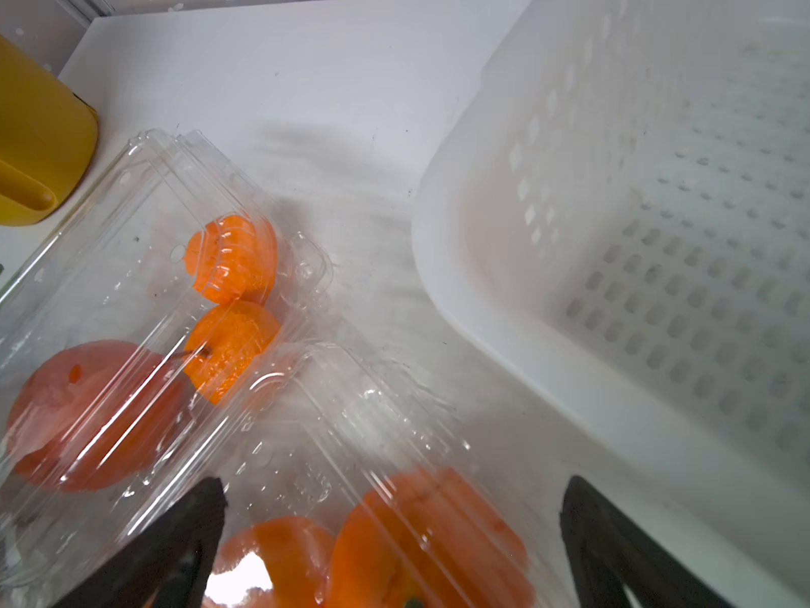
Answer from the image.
Q: Should the hand be moved left or right to match up with the white perforated basket located at (645, 264)? Use a full sentence.
A: Horizontally, the white perforated basket located at (645, 264) is offset from the gripper to the right.
Q: What is the forward (approach-axis) distance from the jaw tips to the white perforated basket located at (645, 264) in centimetres? Use a full sentence.
A: The approach depth from the fingertips to the white perforated basket located at (645, 264) is about 9.9 cm.
Q: Do the fingers need to come up or go down in the wrist cam's view to aim at the white perforated basket located at (645, 264)? Use a full sentence.
A: For pointing at the white perforated basket located at (645, 264), the required shift in the wrist image is up.
